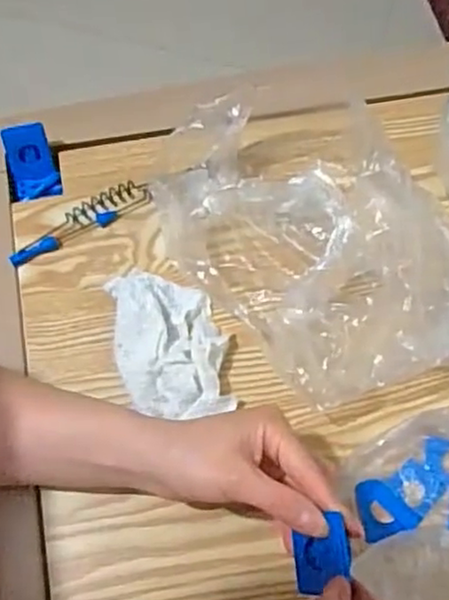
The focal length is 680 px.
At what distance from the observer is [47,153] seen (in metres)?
0.558

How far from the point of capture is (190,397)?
0.460 metres

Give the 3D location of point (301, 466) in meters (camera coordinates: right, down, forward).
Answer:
(0.043, 0.094, 0.378)

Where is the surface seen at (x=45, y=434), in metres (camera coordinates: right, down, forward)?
(-0.110, 0.083, 0.408)

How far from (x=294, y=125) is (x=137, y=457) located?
32.0 centimetres

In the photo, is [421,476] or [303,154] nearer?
[421,476]

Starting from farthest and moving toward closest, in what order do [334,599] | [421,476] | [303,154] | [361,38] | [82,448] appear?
[361,38]
[303,154]
[421,476]
[82,448]
[334,599]

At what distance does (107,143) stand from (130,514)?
30.1 cm

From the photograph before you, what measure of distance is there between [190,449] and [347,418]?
138 mm

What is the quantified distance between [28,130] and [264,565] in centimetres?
37.3

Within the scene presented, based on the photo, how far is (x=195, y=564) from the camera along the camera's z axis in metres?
0.426

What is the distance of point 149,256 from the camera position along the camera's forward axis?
1.716ft

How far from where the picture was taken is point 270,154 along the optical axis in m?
0.564

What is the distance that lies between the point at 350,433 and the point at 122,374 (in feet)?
0.536

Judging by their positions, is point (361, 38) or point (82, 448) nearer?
point (82, 448)

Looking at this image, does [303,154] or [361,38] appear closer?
[303,154]

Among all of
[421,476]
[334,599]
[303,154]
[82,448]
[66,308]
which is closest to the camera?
[334,599]

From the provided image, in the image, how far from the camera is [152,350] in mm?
469

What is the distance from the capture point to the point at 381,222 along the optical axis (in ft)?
1.536

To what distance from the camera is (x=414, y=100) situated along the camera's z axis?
594 millimetres

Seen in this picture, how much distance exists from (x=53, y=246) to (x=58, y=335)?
76 millimetres

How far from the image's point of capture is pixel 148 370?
46.6 centimetres

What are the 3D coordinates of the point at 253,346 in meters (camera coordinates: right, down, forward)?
(0.021, 0.034, 0.491)
